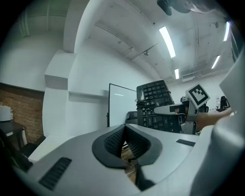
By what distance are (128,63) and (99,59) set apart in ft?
3.662

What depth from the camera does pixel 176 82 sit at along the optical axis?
354.1 centimetres

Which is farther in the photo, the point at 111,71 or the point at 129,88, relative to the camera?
the point at 129,88

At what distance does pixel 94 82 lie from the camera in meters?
1.054

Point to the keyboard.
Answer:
[158, 105]

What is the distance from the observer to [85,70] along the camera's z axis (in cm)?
96.8

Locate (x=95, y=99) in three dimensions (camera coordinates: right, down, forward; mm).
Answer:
(-572, 55, 1159)

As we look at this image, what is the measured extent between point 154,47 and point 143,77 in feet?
4.342

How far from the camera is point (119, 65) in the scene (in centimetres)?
161.7

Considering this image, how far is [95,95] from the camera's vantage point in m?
1.084

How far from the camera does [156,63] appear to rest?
2303 millimetres

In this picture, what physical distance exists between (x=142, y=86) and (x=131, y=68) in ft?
6.658

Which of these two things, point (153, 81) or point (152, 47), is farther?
point (153, 81)

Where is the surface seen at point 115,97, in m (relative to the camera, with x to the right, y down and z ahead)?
(-0.149, 0.014, 1.136)

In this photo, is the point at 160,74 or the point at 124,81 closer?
the point at 124,81

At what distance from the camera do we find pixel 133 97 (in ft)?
4.889

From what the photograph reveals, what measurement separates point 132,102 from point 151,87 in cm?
121.3

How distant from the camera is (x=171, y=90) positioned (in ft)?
12.154
